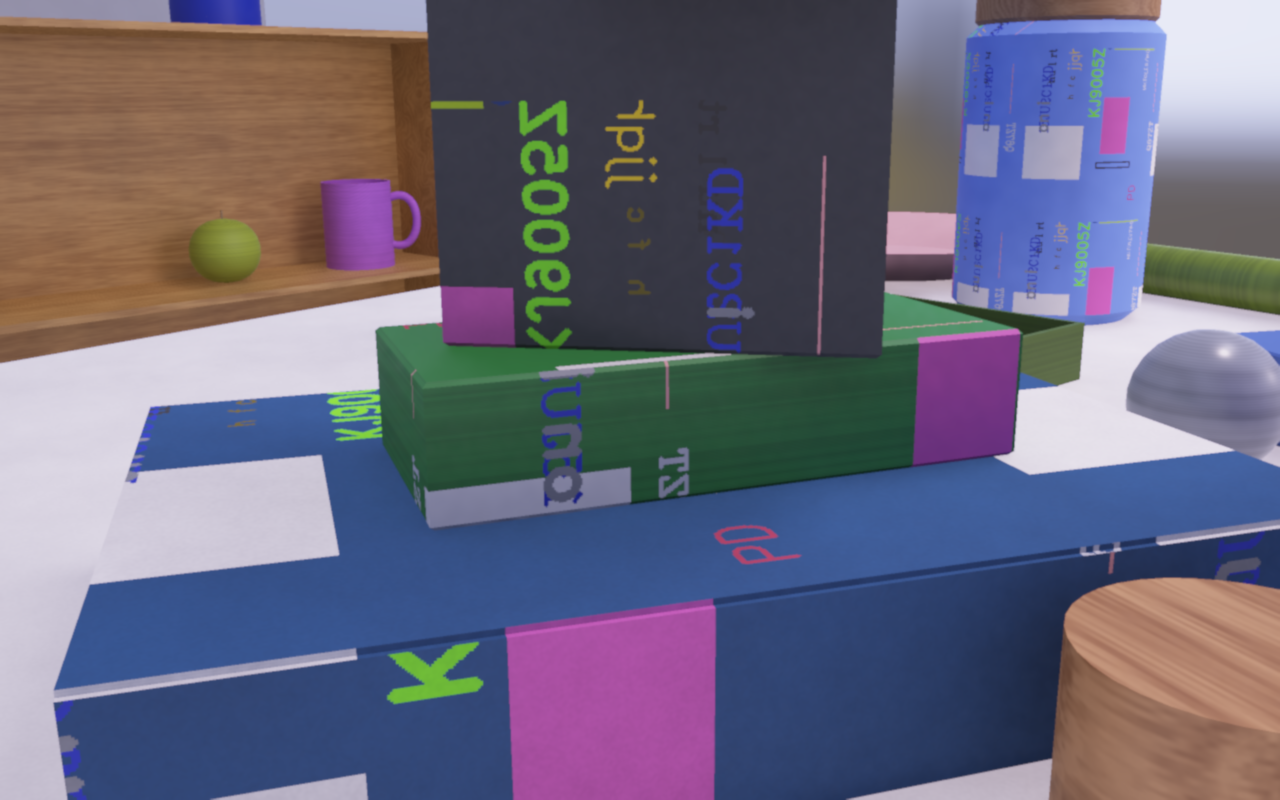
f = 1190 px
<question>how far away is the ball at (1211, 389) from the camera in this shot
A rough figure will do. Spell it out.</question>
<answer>Thirty centimetres</answer>
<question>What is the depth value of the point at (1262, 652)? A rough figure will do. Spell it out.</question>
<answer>Fifteen centimetres</answer>
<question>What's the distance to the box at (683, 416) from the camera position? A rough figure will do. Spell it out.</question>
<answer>Twenty centimetres</answer>
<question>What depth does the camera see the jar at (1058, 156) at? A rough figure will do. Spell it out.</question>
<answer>Fifty centimetres</answer>
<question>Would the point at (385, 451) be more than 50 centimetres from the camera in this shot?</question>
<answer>Nope</answer>
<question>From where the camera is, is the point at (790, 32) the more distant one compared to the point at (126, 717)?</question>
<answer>Yep</answer>
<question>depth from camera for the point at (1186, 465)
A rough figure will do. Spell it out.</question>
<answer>Twenty-two centimetres</answer>
